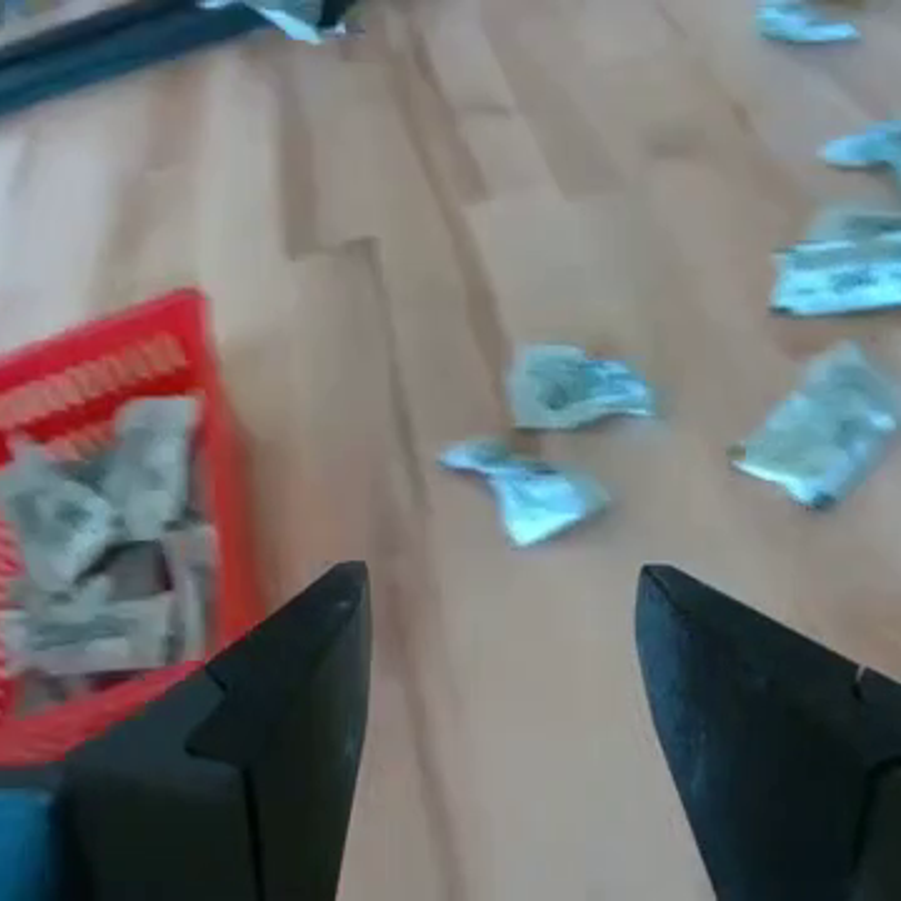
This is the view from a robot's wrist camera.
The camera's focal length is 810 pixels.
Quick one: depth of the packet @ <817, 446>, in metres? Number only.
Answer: 0.245
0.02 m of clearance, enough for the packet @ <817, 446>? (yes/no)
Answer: no
